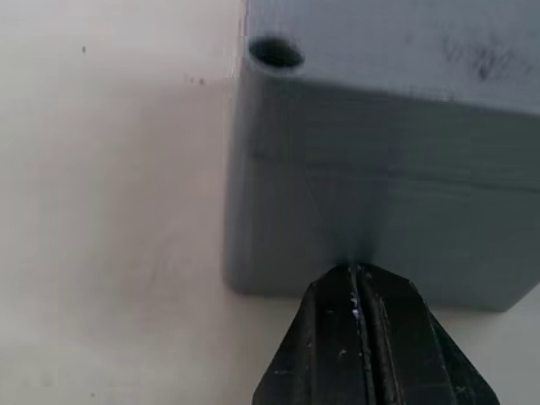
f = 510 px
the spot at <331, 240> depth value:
3.5 inches
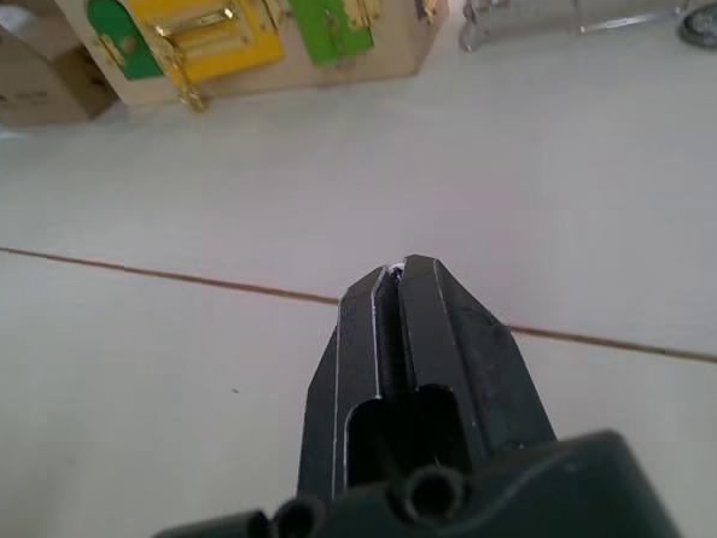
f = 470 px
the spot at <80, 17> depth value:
15.9 inches
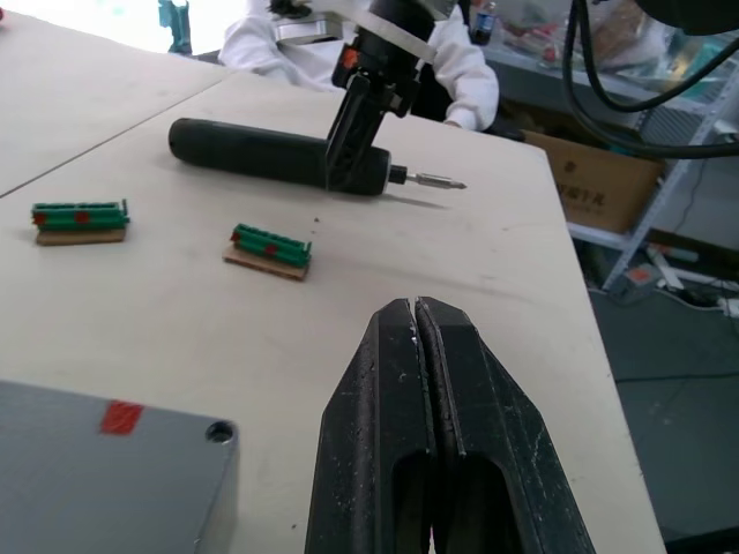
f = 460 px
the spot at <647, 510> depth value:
7.8 inches
